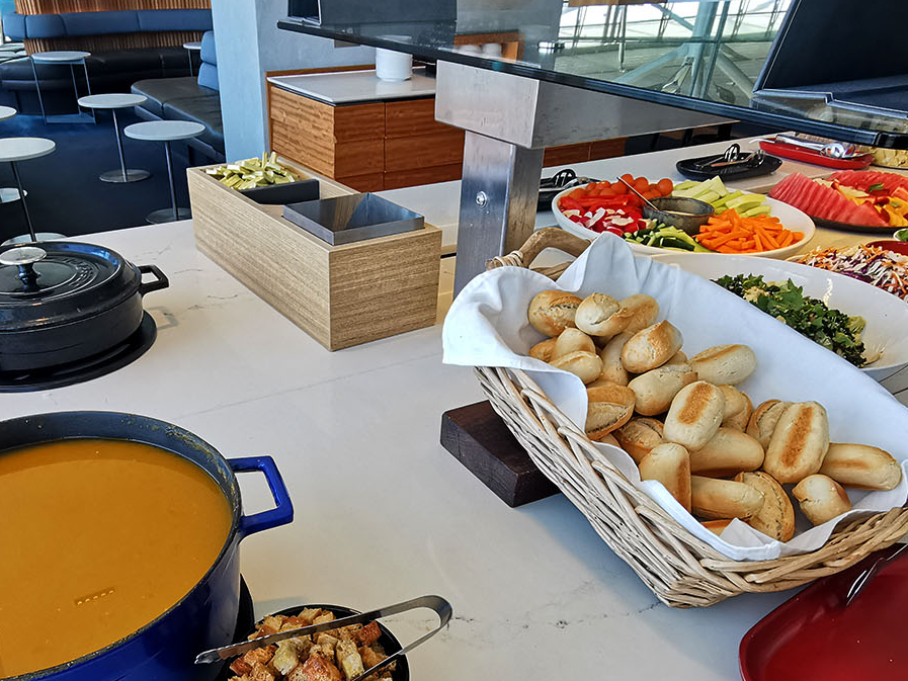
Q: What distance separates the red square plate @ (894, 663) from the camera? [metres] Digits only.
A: 0.63
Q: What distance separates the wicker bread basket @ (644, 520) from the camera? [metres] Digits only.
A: 0.62
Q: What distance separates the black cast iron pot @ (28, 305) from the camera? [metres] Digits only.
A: 0.89
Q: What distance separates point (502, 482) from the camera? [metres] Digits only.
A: 0.78
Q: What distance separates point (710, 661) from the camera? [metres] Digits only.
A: 0.64
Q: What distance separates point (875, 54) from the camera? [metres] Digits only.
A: 0.56
